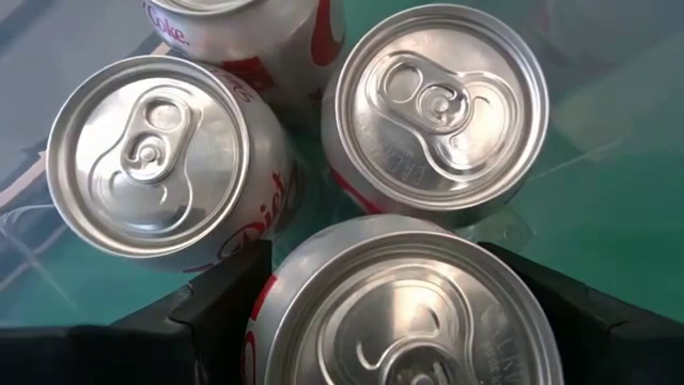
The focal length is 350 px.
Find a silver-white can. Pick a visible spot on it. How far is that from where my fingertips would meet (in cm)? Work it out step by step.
Where the fingertips would meet: pixel (377, 256), depth ≈ 11.0 cm
Silver-white can: pixel (401, 310), depth ≈ 6.8 cm
Forward = object depth - fingertip depth = 6.8 - 11.0 = -4.2 cm
Right of the fingertips ≈ 0.1 cm
Down from the fingertips ≈ 0.3 cm
Distance = sqrt(forward^2 + right^2 + down^2) = sqrt((-4.2)^2 + 0.1^2 + 0.3^2) = 4.2 cm
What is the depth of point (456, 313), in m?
0.068
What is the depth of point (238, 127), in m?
0.101
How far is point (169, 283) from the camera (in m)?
0.215
